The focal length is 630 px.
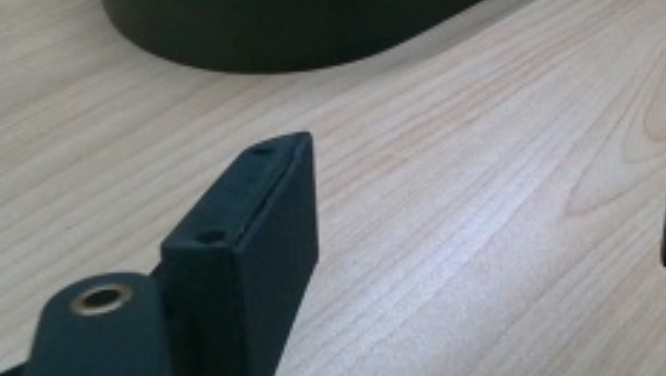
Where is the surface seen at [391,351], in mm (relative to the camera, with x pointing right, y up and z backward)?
(14, -38, -149)

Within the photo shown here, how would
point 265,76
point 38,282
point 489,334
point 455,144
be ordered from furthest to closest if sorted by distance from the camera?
1. point 265,76
2. point 455,144
3. point 38,282
4. point 489,334

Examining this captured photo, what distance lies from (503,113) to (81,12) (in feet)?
0.562

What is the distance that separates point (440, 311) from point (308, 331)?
0.106 ft

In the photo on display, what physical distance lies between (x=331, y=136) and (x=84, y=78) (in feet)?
0.304

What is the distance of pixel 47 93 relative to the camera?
22.5cm

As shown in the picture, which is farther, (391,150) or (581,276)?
(391,150)

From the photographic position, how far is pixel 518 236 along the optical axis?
16.7 cm

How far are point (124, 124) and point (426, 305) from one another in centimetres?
11.6

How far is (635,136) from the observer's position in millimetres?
189

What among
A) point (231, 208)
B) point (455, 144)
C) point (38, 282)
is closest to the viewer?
point (231, 208)

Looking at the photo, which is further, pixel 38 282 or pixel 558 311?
pixel 38 282

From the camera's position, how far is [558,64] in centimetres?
21.8

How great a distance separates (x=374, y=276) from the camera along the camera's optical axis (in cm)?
16.4

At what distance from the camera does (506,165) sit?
0.186 meters

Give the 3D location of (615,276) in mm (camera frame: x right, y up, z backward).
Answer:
(74, -24, -156)

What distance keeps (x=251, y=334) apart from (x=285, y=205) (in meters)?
0.019

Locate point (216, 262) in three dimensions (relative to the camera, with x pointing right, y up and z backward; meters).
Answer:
(-0.012, -0.008, -0.072)

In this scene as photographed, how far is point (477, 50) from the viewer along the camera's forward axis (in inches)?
8.92

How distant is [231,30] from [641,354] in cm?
15.8

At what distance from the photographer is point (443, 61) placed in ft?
0.733

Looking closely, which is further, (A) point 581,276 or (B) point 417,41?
(B) point 417,41

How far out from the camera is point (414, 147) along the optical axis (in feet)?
0.638
